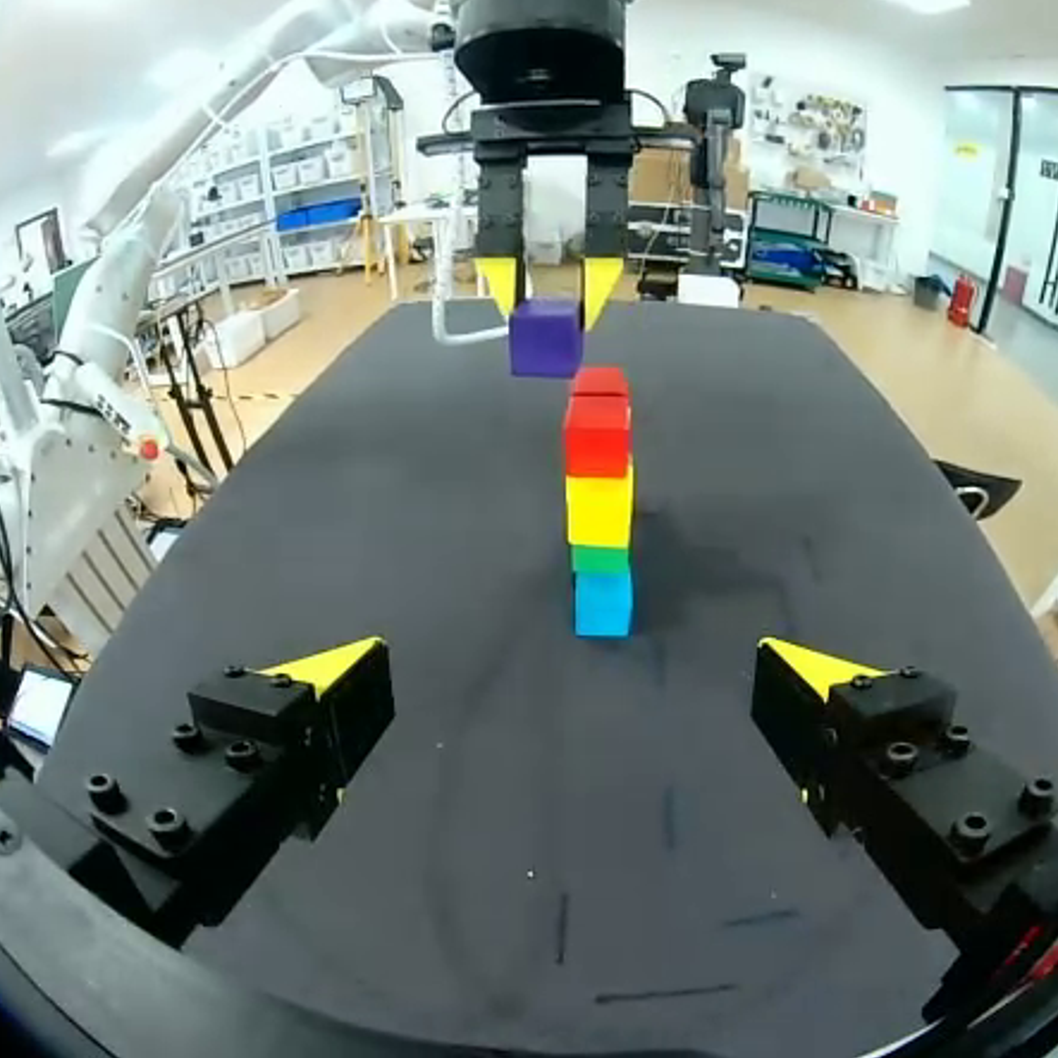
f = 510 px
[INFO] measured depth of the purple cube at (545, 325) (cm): 22
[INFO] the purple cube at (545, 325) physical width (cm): 3
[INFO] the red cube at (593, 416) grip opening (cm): 3
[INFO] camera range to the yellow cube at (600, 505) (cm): 24
